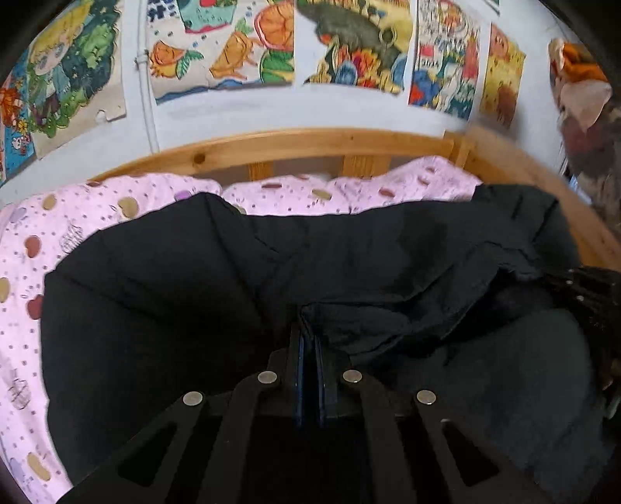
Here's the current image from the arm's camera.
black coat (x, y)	(163,310)
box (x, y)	not visible
